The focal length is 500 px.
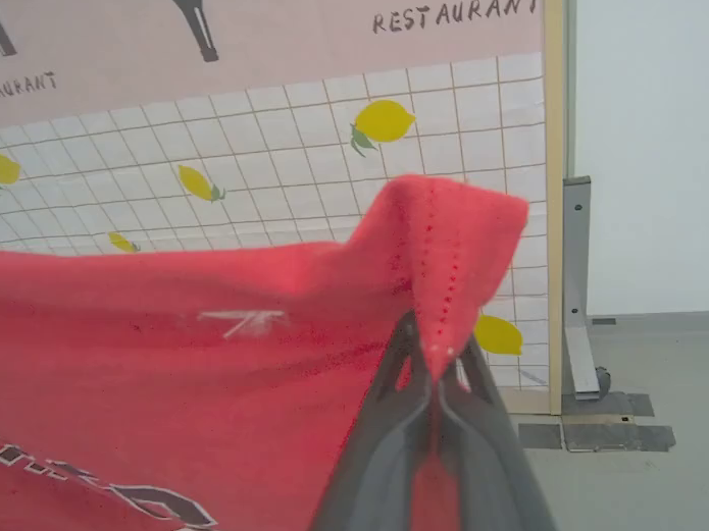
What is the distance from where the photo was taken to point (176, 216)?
2.522 ft

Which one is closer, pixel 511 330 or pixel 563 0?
pixel 563 0

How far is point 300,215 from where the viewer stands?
27.95 inches

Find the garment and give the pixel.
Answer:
(69, 352)

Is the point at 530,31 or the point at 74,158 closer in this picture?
the point at 530,31

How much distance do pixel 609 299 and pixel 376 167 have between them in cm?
53.0

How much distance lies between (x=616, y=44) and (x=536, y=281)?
0.333m

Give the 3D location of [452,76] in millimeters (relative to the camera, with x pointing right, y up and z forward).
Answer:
(108, 206, 543)

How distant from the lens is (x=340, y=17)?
539 mm

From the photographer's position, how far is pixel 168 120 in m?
0.673

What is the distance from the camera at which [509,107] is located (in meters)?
0.544

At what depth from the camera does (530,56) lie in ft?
1.665

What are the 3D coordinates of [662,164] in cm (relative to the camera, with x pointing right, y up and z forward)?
(46.1, 15.2, 70.4)

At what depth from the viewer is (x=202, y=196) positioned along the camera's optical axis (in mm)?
734

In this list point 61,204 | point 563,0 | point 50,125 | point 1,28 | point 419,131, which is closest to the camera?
point 563,0

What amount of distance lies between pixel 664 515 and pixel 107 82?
93.1 centimetres

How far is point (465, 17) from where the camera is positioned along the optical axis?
1.658 feet

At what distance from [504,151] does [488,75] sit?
3.50 inches
